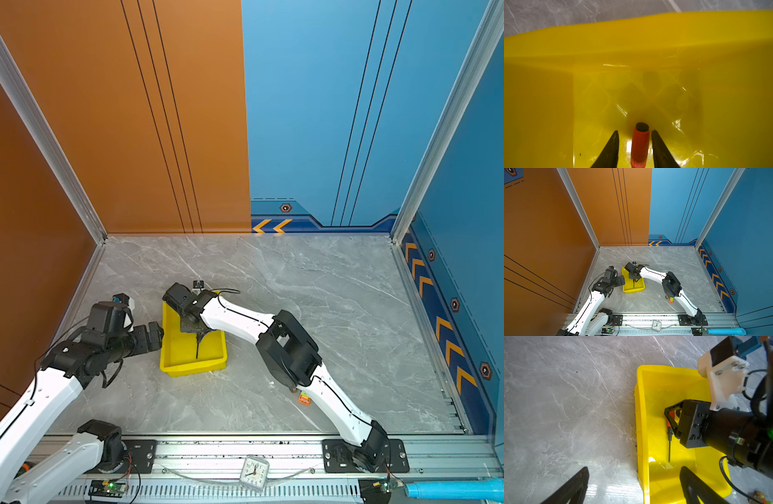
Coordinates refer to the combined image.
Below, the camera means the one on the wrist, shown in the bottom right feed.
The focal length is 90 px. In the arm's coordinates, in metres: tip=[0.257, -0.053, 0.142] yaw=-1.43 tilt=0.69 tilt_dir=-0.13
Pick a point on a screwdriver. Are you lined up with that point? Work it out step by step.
Screwdriver: at (669, 436)
Spot straight below the gripper: (623, 453)
Error right in the image ≈ 0.116 m
Error up in the image ≈ 0.038 m
Image right, in the arm's axes = (cos(yaw), sin(yaw)) = (cos(-1.43), sin(-1.43)) = (0.140, -0.990)
Image up, in the arm's axes = (-sin(yaw), cos(yaw)) = (0.990, 0.140)
Move = error right × image right + error up × image up = 0.116 × (0.140, -0.990) + 0.038 × (0.990, 0.140) = (0.054, -0.110) m
Target = tip + move = (0.257, -0.053) + (0.054, -0.110) = (0.311, -0.163) m
Distance to move = √(0.054² + (-0.110)²) = 0.123 m
Lined up (within 0.02 m)? 0.123 ≥ 0.02, so no
